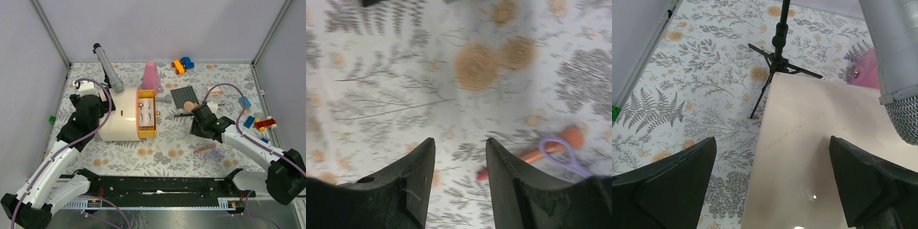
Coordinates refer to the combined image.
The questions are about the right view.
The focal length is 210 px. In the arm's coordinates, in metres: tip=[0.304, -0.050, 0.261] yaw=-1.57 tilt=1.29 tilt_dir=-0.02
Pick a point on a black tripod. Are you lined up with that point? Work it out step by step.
Black tripod: at (778, 57)
Going straight down, the gripper lands at: (771, 143)
Offset right in the image ≈ 0.022 m
Offset up in the image ≈ 0.213 m
Image right, in the arm's axes = (cos(yaw), sin(yaw)) = (cos(-1.57), sin(-1.57)) = (0.001, -1.000)
Image up, in the arm's axes = (-sin(yaw), cos(yaw)) = (1.000, 0.001)
Move = offset right × image right + offset up × image up = 0.022 × (0.001, -1.000) + 0.213 × (1.000, 0.001) = (0.213, -0.022) m
Goal = tip + move = (0.304, -0.050) + (0.213, -0.022) = (0.517, -0.072) m
Length of the move = √(0.213² + (-0.022)²) = 0.214 m
Lined up (within 0.02 m)? 0.214 ≥ 0.02, so no
